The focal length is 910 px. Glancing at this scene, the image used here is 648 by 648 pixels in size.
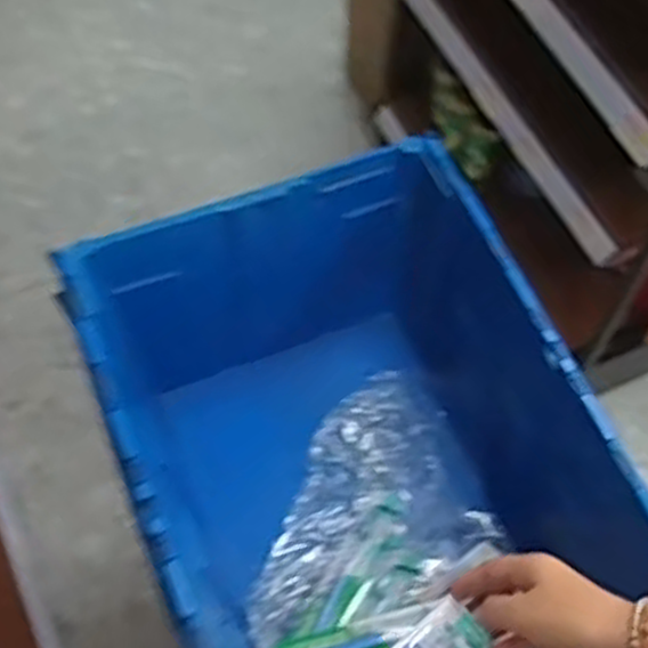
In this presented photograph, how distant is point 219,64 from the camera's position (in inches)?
83.39

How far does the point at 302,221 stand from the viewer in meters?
0.970

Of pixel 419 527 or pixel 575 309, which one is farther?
pixel 575 309

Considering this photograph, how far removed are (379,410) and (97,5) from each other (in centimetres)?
143.5

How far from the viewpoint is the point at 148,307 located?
0.978m

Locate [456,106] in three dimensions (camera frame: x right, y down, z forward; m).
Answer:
(0.227, -0.368, 1.568)

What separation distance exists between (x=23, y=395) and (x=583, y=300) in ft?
3.140

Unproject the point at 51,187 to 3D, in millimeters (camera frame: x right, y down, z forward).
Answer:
(-554, -275, 1938)

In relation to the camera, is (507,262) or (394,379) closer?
(507,262)

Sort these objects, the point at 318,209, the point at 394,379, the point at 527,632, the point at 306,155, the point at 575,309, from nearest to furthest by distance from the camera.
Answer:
the point at 527,632 → the point at 318,209 → the point at 394,379 → the point at 575,309 → the point at 306,155

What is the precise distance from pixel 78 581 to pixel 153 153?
853 mm

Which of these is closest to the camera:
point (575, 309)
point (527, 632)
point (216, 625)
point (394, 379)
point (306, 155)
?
point (527, 632)

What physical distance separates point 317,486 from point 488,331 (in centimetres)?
28.0

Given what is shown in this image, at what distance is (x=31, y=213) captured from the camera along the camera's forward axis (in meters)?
1.927

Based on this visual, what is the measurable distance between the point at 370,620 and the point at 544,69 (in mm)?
812

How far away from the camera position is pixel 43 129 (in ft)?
6.368

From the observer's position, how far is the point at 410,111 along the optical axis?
1691 mm

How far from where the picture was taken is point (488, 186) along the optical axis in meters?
1.600

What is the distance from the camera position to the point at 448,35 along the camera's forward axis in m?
1.479

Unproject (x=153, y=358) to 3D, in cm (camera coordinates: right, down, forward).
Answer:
(-18.7, 3.9, 102.0)

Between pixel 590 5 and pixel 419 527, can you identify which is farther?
pixel 590 5

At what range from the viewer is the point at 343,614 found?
3.124 ft

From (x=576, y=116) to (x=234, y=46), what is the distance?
103.6 centimetres
